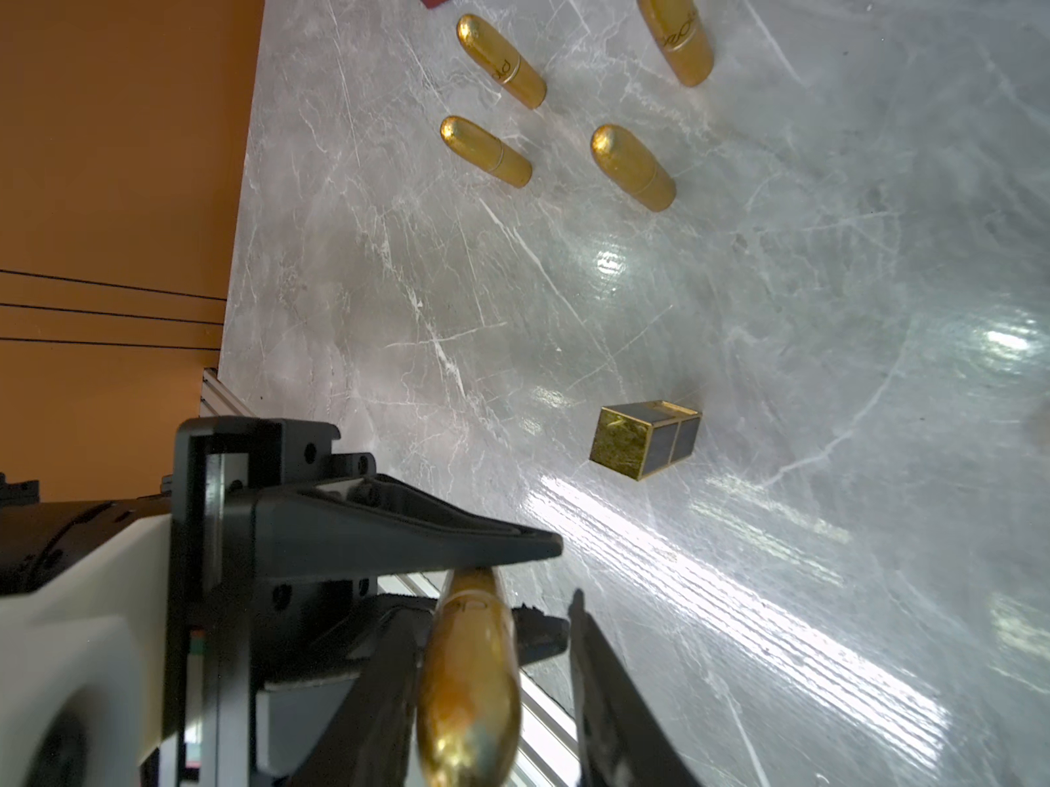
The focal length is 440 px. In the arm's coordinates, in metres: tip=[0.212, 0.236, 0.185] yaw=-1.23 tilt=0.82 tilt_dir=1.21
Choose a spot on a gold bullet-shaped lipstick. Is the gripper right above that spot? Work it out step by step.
Gold bullet-shaped lipstick: pixel (469, 681)
Spot straight below the gripper: (495, 636)
Error right in the image ≈ 0.008 m (measured in the arm's xy plane; from this camera angle, the point appears left of the landing spot)
Error up in the image ≈ 0.002 m
Image right, in the arm's axes = (cos(yaw), sin(yaw)) = (cos(-1.23), sin(-1.23)) = (0.334, -0.942)
Image up, in the arm's axes = (-sin(yaw), cos(yaw)) = (0.942, 0.334)
Move = error right × image right + error up × image up = 0.008 × (0.334, -0.942) + 0.002 × (0.942, 0.334) = (0.005, -0.007) m
Goal = tip + move = (0.212, 0.236) + (0.005, -0.007) = (0.217, 0.229) m
Length of the move = √(0.005² + (-0.007)²) = 0.009 m
Lined up (within 0.02 m)? 0.009 < 0.02, so yes
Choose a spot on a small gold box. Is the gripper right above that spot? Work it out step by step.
Small gold box: pixel (643, 440)
Spot straight below the gripper: (495, 636)
Error right in the image ≈ -0.004 m
Error up in the image ≈ 0.032 m
Image right, in the arm's axes = (cos(yaw), sin(yaw)) = (cos(-1.23), sin(-1.23)) = (0.334, -0.942)
Image up, in the arm's axes = (-sin(yaw), cos(yaw)) = (0.942, 0.334)
Move = error right × image right + error up × image up = -0.004 × (0.334, -0.942) + 0.032 × (0.942, 0.334) = (0.029, 0.014) m
Goal = tip + move = (0.212, 0.236) + (0.029, 0.014) = (0.241, 0.250) m
Length of the move = √(0.029² + 0.014²) = 0.032 m
Lined up (within 0.02 m)? 0.032 ≥ 0.02, so no
